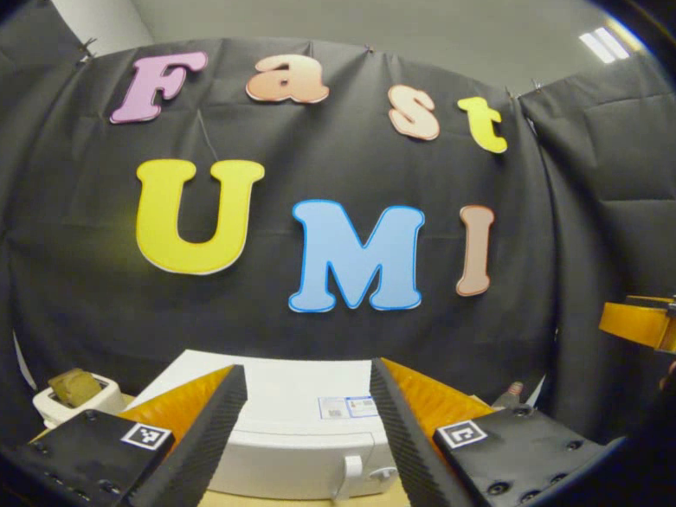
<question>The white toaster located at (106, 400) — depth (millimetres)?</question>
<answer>Maybe 334 millimetres.</answer>
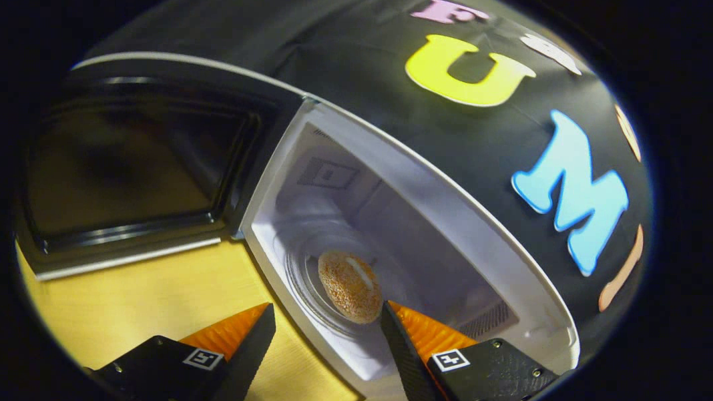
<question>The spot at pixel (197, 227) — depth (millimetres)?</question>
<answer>Maybe 267 millimetres.</answer>
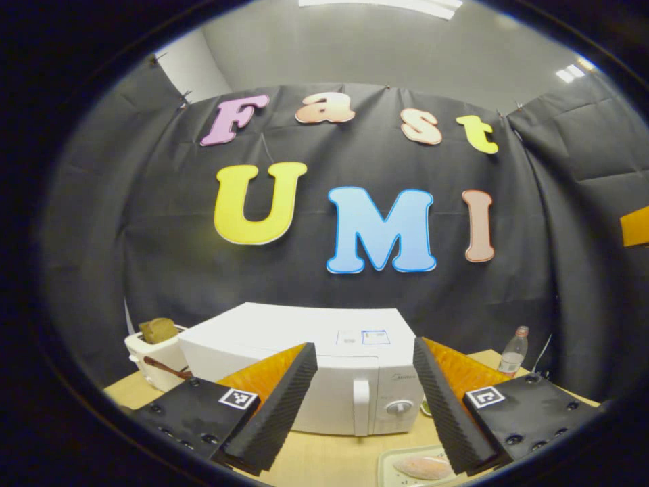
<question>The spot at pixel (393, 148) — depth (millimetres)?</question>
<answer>Maybe 753 millimetres.</answer>
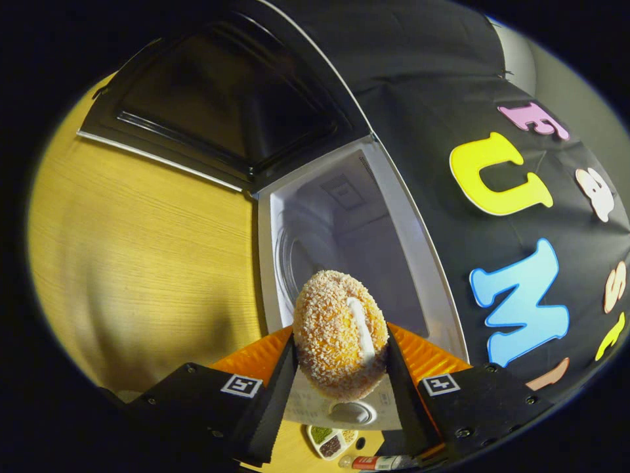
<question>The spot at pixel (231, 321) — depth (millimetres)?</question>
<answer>Maybe 229 millimetres.</answer>
